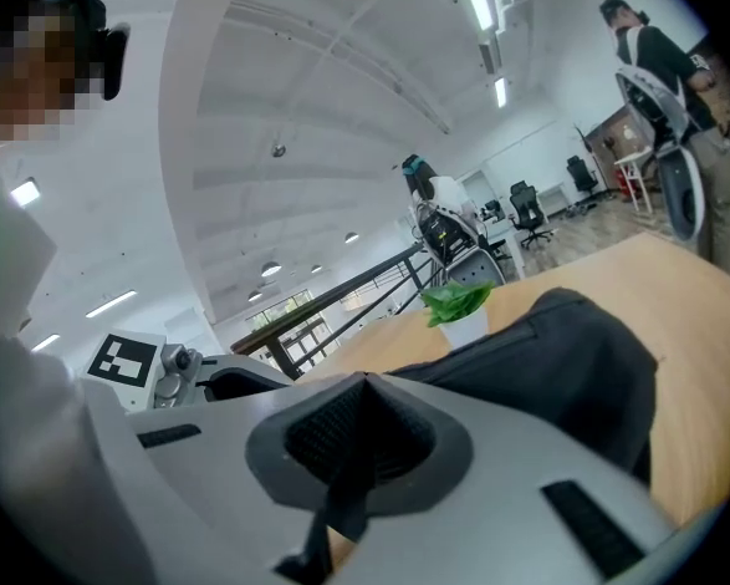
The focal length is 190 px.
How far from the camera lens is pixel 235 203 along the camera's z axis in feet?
10.79

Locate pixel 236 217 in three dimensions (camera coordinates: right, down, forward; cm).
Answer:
(-301.4, -173.5, 369.7)

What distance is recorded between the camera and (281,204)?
4.29 meters

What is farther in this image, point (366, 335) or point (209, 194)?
point (209, 194)

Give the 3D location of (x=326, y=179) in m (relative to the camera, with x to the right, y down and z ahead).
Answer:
(-1.005, -2.911, 4.332)

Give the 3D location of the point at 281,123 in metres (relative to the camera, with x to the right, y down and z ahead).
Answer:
(-1.322, -2.634, 2.160)

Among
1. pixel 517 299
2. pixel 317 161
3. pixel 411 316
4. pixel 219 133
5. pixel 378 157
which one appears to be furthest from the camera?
pixel 378 157

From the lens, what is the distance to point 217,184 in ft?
8.43

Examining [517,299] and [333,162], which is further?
[333,162]

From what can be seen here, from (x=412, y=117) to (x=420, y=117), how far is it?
290mm

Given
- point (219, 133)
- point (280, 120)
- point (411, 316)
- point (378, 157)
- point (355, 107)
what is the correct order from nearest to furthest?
point (411, 316), point (219, 133), point (280, 120), point (355, 107), point (378, 157)

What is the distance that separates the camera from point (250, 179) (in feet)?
9.77

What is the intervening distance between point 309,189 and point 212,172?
2.47 m

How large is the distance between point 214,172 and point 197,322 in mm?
4010

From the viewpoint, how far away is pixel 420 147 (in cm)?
474.0

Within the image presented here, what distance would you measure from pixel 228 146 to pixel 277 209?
7.768 ft

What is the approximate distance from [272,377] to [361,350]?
57.5 cm

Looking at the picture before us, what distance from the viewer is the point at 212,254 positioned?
4225 mm

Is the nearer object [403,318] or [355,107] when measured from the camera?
[403,318]

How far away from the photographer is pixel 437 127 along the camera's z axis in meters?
3.69

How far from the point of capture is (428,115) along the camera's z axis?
299.4 centimetres

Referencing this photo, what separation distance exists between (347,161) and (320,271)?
3.87 m

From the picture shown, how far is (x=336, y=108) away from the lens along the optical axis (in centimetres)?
232.7
